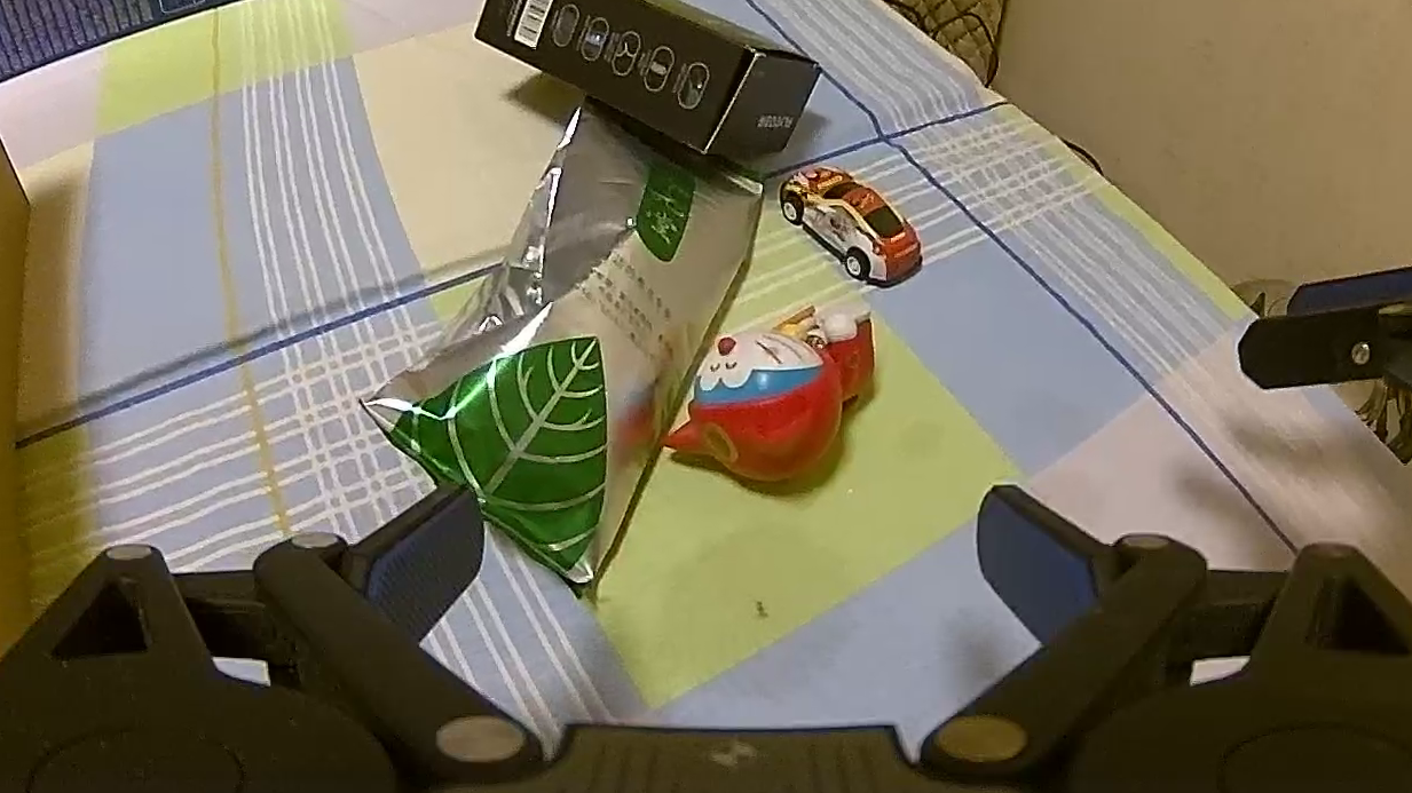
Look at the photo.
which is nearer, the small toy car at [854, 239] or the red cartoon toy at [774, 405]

The red cartoon toy.

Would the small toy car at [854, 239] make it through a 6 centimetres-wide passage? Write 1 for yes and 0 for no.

1

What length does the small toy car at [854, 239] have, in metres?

0.063 metres.

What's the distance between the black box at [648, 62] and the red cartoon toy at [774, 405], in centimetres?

14.6 centimetres.

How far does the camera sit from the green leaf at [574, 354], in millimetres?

245 millimetres.

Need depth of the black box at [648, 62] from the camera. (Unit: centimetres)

31.3 centimetres.

